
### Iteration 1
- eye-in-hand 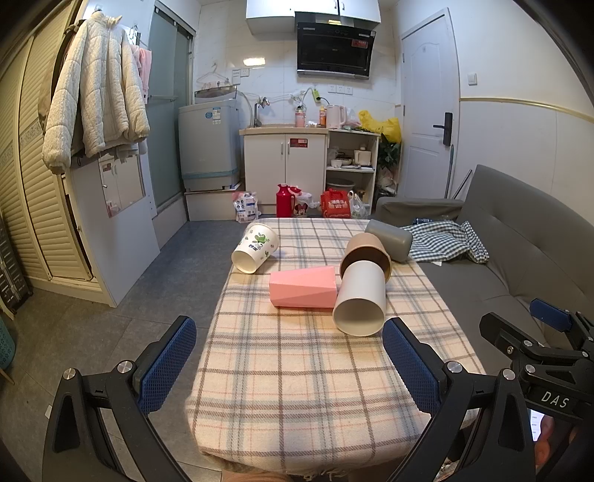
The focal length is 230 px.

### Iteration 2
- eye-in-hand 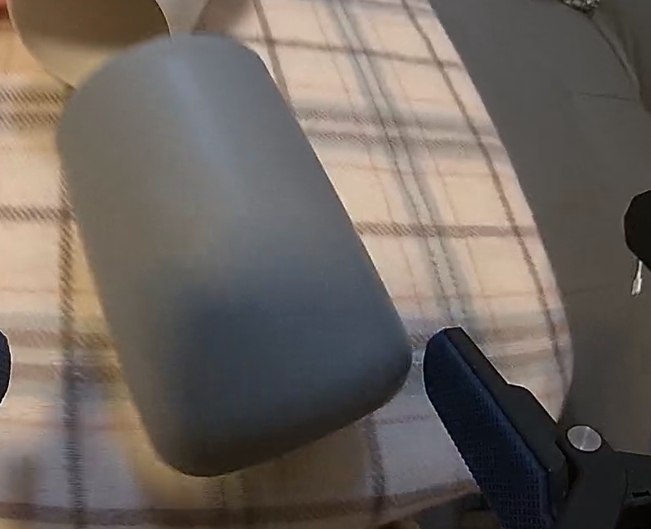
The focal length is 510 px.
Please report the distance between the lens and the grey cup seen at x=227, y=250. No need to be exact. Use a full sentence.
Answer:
Relative to the camera, the grey cup seen at x=227, y=250 sits at a depth of 0.1m.
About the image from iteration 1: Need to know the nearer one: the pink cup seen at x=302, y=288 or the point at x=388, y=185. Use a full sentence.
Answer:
Between the pink cup seen at x=302, y=288 and the point at x=388, y=185, the one closer to the camera is the pink cup seen at x=302, y=288.
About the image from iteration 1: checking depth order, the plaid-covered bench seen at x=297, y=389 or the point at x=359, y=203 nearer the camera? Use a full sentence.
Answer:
Of the plaid-covered bench seen at x=297, y=389 and the point at x=359, y=203, the camera is closer to the plaid-covered bench seen at x=297, y=389.
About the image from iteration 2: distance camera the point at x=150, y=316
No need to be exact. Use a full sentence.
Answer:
The camera sees the point at x=150, y=316 at a depth of 0.1m.
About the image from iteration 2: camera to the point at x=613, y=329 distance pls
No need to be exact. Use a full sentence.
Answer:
Seen from the camera, the point at x=613, y=329 lies at a depth of 0.5m.
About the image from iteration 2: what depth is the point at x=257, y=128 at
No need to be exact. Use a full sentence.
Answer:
The camera sees the point at x=257, y=128 at a depth of 0.1m.
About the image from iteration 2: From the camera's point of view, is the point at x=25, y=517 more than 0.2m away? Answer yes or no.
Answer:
no
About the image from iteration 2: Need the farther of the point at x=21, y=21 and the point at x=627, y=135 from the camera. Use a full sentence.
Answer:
For the point at x=21, y=21 versus the point at x=627, y=135, the deeper object is the point at x=627, y=135.
